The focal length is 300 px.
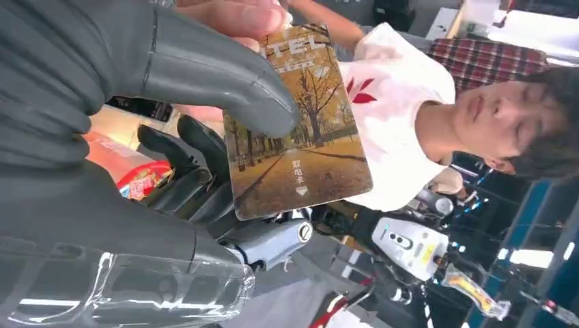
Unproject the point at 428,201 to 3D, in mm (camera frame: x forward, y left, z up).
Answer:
(1737, -817, -211)

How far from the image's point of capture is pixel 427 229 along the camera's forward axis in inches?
66.60

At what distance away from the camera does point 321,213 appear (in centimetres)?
205.0

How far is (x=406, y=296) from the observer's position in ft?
5.709

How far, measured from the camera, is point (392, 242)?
5.653ft

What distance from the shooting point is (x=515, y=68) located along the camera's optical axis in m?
1.812

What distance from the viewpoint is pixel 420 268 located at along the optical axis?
168.7 cm

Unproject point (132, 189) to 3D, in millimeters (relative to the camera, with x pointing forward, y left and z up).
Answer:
(304, 163, -24)

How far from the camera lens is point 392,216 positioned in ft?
5.852

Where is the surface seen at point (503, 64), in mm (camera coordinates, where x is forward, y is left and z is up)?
(1828, -1336, 636)

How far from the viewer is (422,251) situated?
168.1 centimetres

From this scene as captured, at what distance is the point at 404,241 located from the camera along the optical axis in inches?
66.95
